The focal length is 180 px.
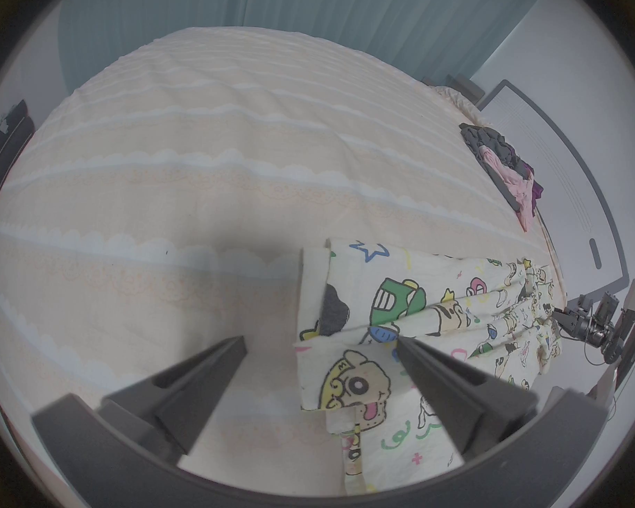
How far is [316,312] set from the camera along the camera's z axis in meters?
0.098

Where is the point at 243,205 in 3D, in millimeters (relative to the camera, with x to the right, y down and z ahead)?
(-48, -32, 110)

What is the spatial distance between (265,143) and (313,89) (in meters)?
0.173

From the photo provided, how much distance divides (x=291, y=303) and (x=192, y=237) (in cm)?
7.1

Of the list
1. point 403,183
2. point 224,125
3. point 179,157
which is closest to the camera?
point 179,157

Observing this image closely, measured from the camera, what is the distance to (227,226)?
0.337 feet

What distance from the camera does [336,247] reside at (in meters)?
0.114

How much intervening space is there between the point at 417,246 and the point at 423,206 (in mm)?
55

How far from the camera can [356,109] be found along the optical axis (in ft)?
0.720

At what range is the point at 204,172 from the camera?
0.364ft

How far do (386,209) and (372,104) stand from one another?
25.0cm

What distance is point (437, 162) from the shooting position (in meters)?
0.233

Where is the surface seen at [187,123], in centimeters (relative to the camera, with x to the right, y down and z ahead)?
(-12.3, -12.3, 12.3)

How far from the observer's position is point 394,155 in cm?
19.0

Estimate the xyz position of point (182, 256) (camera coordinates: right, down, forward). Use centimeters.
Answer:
(-7.7, 0.1, 8.9)

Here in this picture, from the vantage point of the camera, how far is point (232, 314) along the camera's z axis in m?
0.086

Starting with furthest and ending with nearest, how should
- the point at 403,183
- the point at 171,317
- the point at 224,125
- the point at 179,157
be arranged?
the point at 403,183 > the point at 224,125 > the point at 179,157 > the point at 171,317

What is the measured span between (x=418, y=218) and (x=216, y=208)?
0.171 meters

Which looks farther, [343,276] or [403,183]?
[403,183]

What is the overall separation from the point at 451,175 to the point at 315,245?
0.894ft

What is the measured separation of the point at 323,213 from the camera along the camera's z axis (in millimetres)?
124

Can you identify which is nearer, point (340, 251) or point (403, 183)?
point (340, 251)
